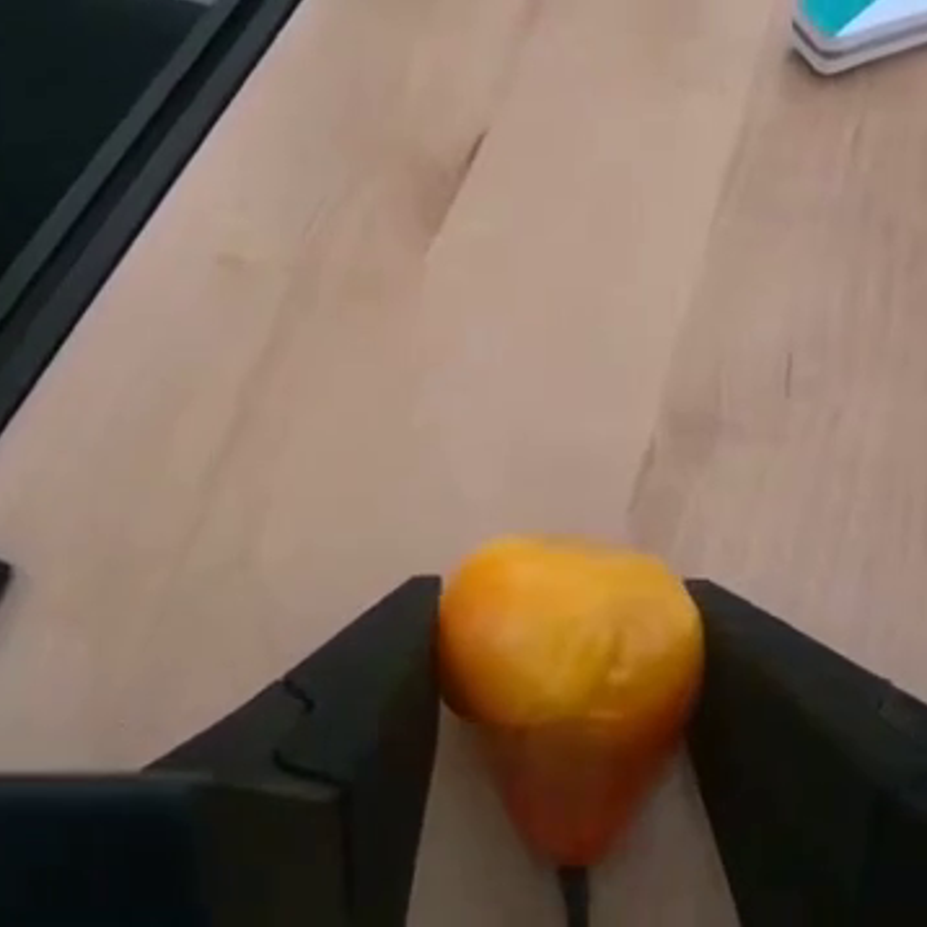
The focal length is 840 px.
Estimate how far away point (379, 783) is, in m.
0.070
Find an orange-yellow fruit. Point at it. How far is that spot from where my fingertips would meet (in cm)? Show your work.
Where the fingertips would meet: pixel (575, 610), depth ≈ 10.9 cm
Orange-yellow fruit: pixel (568, 617), depth ≈ 9.1 cm
Ahead = object depth - fingertip depth = 9.1 - 10.9 = -1.8 cm
Right of the fingertips ≈ -0.3 cm
Down from the fingertips ≈ -0.2 cm
Distance = √(ahead² + right² + down²) = √((-1.8)² + (-0.3)² + (-0.2)²) = 1.8 cm
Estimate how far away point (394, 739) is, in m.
0.075
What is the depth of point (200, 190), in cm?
16.7
